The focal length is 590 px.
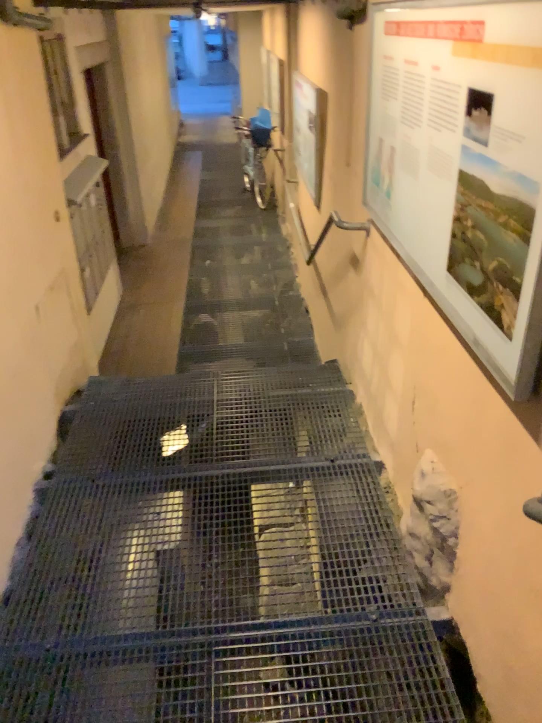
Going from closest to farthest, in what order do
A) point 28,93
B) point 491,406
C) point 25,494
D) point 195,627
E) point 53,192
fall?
point 491,406
point 195,627
point 25,494
point 28,93
point 53,192

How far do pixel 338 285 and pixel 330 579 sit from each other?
218 centimetres

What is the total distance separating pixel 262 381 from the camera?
12.2 ft

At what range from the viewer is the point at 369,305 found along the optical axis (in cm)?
320

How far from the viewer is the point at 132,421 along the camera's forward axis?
11.1 ft

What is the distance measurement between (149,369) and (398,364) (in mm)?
2434

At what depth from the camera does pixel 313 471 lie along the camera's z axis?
116 inches

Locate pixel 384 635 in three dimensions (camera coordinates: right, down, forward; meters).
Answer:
(0.42, 1.03, 2.16)

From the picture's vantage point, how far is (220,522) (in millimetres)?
2682

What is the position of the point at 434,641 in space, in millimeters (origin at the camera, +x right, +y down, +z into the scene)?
(604, 1052, 2174)

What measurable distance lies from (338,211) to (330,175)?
0.33m

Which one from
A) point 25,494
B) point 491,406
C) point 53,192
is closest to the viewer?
point 491,406

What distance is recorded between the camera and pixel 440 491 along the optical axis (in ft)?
7.19

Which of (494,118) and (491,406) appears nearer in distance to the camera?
(494,118)

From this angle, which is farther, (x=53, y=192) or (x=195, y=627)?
(x=53, y=192)

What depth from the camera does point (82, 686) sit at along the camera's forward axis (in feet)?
6.74

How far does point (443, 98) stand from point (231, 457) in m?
1.93

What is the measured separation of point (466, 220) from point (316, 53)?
3289mm

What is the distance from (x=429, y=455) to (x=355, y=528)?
1.78ft

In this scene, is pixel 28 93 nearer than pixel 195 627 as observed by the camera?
No

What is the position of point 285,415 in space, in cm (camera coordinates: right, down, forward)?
(9, 35, 338)

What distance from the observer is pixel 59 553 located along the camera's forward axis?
8.34 ft

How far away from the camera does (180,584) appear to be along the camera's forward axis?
2.39 m
